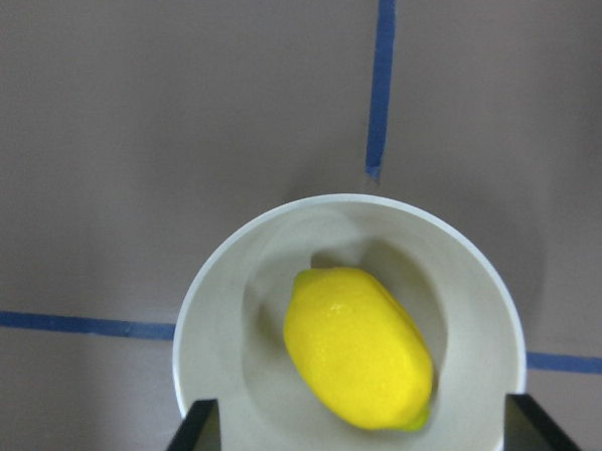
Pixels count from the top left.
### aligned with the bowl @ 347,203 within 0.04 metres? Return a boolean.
false

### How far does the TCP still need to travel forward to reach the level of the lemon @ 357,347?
51 millimetres from the fingertips.

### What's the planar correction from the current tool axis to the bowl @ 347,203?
Go 2 millimetres left and 67 millimetres up.

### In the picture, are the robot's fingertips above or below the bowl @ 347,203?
In the picture, the robot's fingertips are below the bowl @ 347,203.

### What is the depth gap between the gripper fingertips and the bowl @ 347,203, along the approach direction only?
Roughly 41 millimetres.

